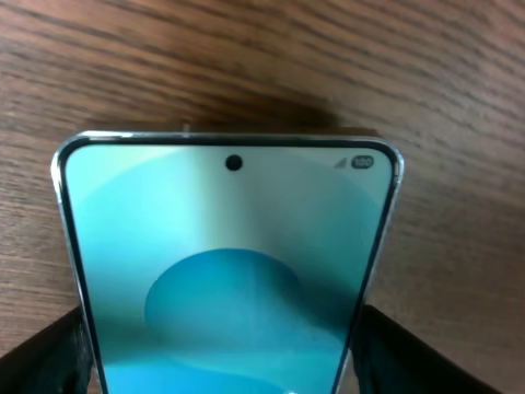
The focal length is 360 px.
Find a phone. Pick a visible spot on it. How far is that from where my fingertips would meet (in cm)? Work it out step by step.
Where the fingertips would meet: at (224, 323), depth ≈ 9.5 cm
Phone: at (223, 223), depth ≈ 7.5 cm
Forward = object depth - fingertip depth = 7.5 - 9.5 = -2.0 cm
Right of the fingertips ≈ 0.0 cm
Down from the fingertips ≈ -2.8 cm
Straight-line distance = √(forward² + right² + down²) = √((-2.0)² + 0.0² + (-2.8)²) = 3.4 cm
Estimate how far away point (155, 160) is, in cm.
6.8
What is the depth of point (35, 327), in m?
0.096
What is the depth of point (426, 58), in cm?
7.9
